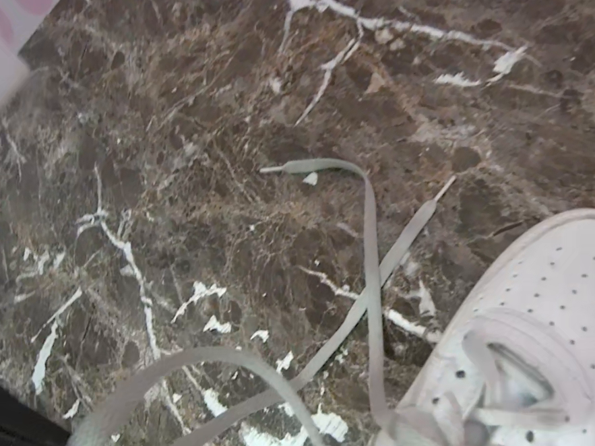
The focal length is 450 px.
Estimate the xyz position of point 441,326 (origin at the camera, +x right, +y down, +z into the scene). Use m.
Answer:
(0.080, 0.054, 0.237)

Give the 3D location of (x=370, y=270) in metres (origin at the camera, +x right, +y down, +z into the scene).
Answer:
(0.046, 0.027, 0.269)

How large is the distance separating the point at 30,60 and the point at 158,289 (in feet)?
0.985

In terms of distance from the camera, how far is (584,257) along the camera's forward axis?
16.4cm

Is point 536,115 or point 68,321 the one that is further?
point 68,321

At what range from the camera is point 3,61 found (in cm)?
8.8

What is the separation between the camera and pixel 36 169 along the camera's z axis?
1.500 feet

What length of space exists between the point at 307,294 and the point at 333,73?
14.9cm

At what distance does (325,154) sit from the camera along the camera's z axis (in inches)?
12.33

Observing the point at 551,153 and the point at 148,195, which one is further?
the point at 148,195

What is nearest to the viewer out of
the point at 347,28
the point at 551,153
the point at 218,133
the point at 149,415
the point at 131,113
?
the point at 551,153

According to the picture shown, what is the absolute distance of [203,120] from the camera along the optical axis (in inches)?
14.94

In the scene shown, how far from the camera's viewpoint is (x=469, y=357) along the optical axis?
15.8cm

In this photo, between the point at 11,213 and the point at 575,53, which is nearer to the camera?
the point at 575,53

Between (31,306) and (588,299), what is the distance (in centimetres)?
40.5

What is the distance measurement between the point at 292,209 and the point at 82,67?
0.909 ft

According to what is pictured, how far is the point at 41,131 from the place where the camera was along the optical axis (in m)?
0.473

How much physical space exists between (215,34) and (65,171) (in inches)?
6.66

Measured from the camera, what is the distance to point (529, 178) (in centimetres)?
23.9

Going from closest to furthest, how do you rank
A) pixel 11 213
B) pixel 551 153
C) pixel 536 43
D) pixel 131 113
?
pixel 551 153, pixel 536 43, pixel 131 113, pixel 11 213

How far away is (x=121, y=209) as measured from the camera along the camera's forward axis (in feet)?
1.279

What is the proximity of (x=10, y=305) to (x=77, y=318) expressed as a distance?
3.08 inches

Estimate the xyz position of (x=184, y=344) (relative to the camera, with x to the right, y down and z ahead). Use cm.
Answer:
(-7.3, 7.8, 31.9)
